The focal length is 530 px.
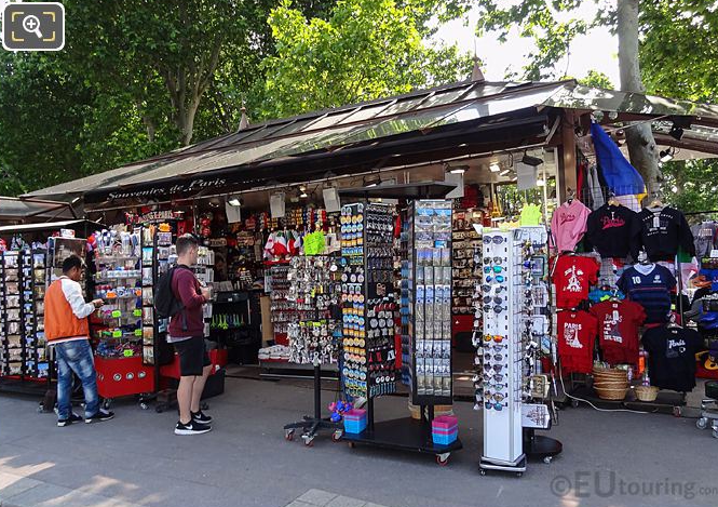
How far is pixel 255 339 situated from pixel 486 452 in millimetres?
5852

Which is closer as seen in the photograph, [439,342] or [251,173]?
[439,342]

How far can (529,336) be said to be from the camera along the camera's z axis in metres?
4.22

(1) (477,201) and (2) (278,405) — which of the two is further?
(1) (477,201)

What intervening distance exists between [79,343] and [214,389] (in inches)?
69.7

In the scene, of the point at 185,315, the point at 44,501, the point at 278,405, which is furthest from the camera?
the point at 278,405

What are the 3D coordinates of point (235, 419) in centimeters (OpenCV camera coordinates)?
(-134, 181, 577)

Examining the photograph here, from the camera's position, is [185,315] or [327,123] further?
[327,123]

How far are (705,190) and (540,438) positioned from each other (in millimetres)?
19639

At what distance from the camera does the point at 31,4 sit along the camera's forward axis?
5814 mm

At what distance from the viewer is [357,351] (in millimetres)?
4594

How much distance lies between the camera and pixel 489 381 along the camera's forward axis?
13.3ft

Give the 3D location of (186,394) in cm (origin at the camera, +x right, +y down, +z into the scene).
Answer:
(-173, 140, 530)

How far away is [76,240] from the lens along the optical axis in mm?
6772

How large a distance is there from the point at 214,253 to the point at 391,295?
6105 mm

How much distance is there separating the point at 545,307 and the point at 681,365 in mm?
1994

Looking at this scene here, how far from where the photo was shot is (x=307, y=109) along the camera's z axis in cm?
1525

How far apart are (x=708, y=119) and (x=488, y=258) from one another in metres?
3.37

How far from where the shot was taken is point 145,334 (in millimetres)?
6485

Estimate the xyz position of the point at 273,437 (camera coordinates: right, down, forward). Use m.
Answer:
(-0.82, 1.78, 5.13)

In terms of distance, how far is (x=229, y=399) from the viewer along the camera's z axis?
22.0 feet

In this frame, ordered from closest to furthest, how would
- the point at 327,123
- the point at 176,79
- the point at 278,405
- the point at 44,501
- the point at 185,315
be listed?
the point at 44,501
the point at 185,315
the point at 278,405
the point at 327,123
the point at 176,79

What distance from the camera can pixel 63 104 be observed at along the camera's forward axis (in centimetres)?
1806
